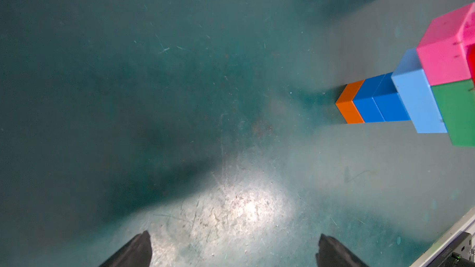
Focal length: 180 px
[request] How far forward of the tool tip is the pink brick at pixel (442, 44), along the tool axis?
[reply] 0.060 m forward.
[request] I need to point straight at the pink brick at pixel (442, 44). How much left/right, how much up/down?
[reply] Correction is 0.126 m to the right and 0.092 m up.
[request] to reach the orange brick at pixel (345, 104) the gripper should move how much each direction in its frame
[reply] 0.115 m to the right, 0.043 m up and 0.122 m forward to reach the orange brick at pixel (345, 104).
